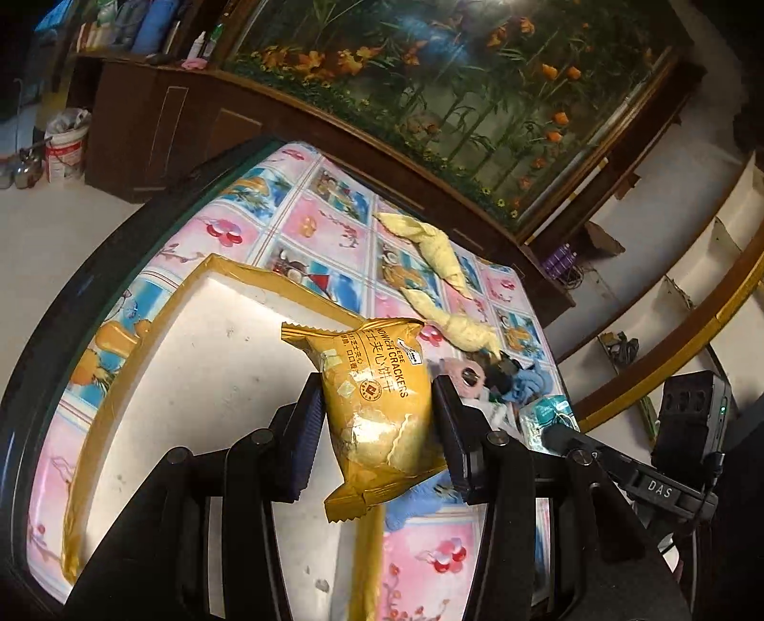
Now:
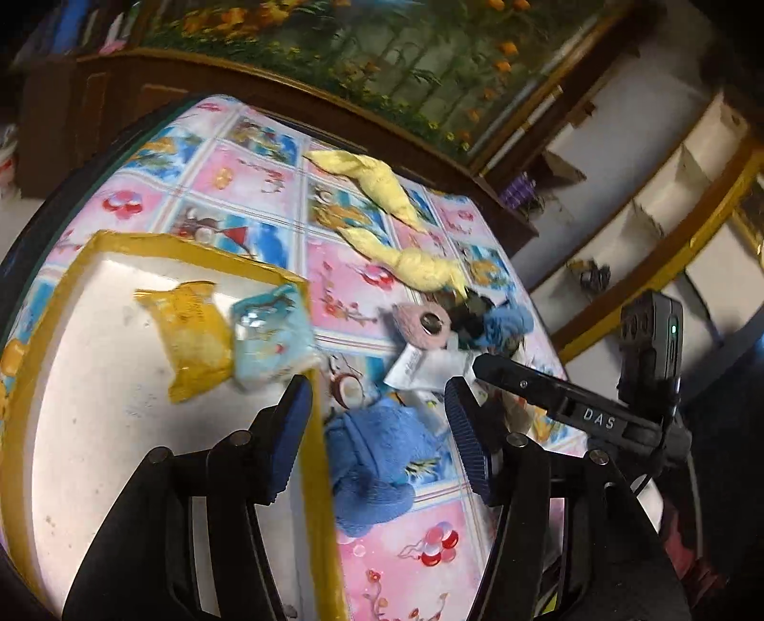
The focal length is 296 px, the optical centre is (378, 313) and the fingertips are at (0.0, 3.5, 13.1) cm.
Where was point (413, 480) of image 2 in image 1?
[438, 499]
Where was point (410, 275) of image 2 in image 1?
[456, 336]
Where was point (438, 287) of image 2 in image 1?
[477, 349]
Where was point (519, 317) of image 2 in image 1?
[541, 380]
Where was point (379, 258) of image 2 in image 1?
[432, 318]
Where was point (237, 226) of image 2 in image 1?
[320, 273]
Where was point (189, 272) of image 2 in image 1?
[284, 304]
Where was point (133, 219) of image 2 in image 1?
[234, 248]
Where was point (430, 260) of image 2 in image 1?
[473, 324]
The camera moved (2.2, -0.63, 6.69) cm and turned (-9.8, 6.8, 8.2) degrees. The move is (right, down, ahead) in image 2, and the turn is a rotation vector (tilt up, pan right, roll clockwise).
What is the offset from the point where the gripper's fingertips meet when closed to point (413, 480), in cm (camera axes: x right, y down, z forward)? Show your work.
Match in image 1: (438, 499)
Lens distortion: too large to triangulate
Depth by eye ~ 21.6 cm
Right of the camera ~ 2.9 cm
Down from the camera ~ 13.9 cm
Offset = (right, down, depth) - fingertips = (2.9, 13.9, 21.6) - (0.0, 3.5, 13.1) = (2.9, 10.4, 8.5) cm
If I closed now, would that point be between the fingertips? no
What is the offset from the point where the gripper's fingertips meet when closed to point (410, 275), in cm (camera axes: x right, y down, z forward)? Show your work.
Match in image 1: (456, 336)
Lens distortion: small
Corrected for the turn = (456, 336) rotated by (9.8, -6.8, -8.2) degrees = (419, 277)
Parallax in x = 419 - 410 = 9 px, too small to triangulate
Depth by eye ~ 35.3 cm
Right of the camera = (x - centre x) * depth / focal length = (410 - 378) * 35.3 / 296 = 3.8 cm
Down from the camera = (y - centre y) * depth / focal length = (275 - 313) * 35.3 / 296 = -4.5 cm
Offset = (right, down, depth) - fingertips = (3.8, -4.5, 35.3) - (0.0, 3.5, 13.1) = (3.8, -8.0, 22.2) cm
If I closed now, would that point be between the fingertips? no
